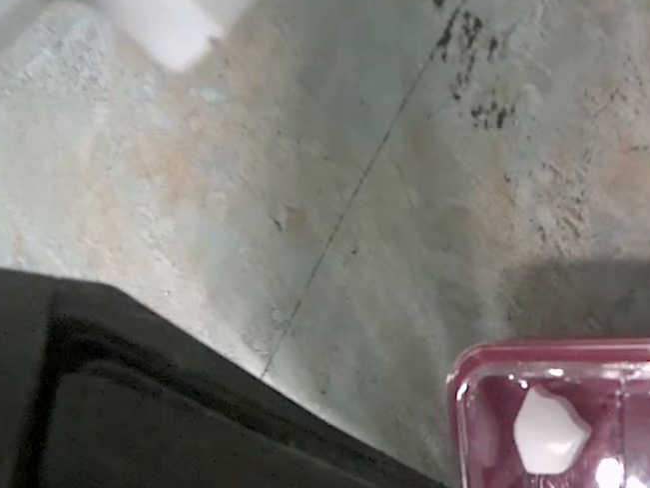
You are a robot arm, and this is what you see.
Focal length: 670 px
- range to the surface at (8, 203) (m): 0.275
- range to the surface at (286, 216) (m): 0.172
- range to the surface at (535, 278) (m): 0.121
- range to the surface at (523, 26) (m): 0.121
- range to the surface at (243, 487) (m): 0.094
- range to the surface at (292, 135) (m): 0.170
